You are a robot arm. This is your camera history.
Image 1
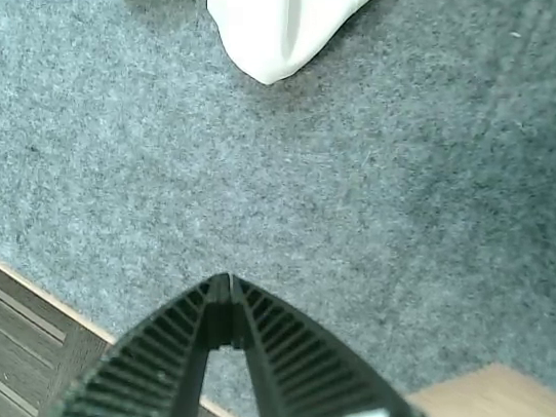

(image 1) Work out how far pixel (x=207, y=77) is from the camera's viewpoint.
I'd estimate 23.8 cm.
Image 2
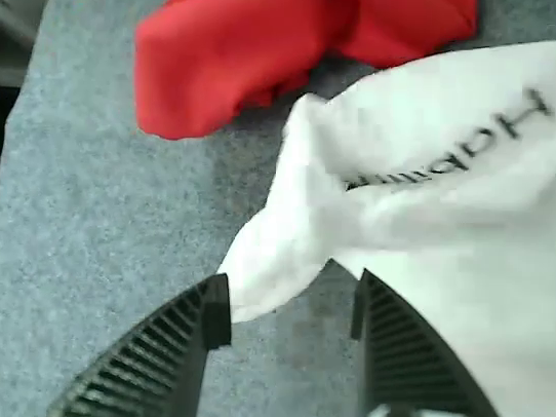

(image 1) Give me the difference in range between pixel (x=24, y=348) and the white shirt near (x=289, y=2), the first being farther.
99.2 cm.
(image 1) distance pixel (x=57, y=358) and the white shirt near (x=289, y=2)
Around 120.8 cm, point to point.
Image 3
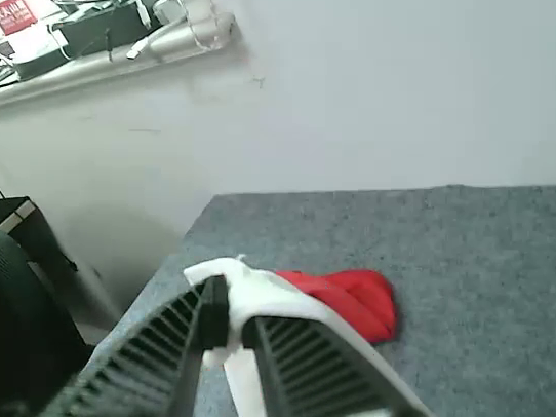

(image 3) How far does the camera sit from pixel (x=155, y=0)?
Its depth is about 63.0 cm.
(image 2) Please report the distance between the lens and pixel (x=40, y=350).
34.1 cm from the camera.
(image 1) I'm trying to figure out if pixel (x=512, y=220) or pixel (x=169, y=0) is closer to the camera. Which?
That's pixel (x=512, y=220).
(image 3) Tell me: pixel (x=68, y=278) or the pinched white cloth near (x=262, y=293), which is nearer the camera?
The pinched white cloth near (x=262, y=293) is closer to the camera.
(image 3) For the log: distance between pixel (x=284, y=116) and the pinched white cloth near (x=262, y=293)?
Close to 52.7 cm.
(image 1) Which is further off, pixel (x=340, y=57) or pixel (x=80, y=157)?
My answer is pixel (x=80, y=157).
